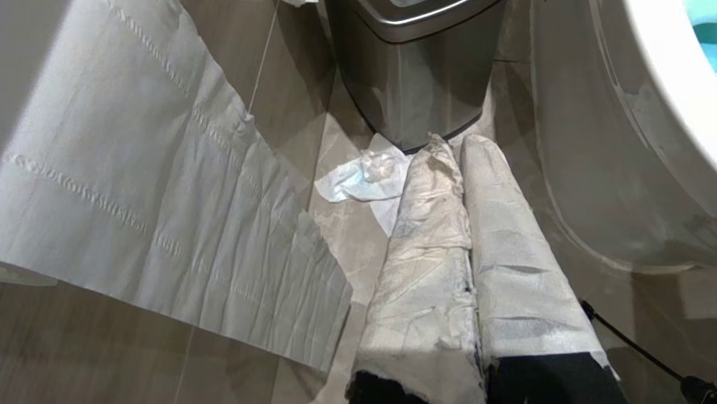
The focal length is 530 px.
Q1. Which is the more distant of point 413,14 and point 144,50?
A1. Point 413,14

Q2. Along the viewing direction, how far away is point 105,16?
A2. Approx. 16.6 centimeters

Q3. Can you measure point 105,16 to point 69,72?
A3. Approx. 2.1 centimeters

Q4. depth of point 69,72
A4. Approx. 15.9 centimeters

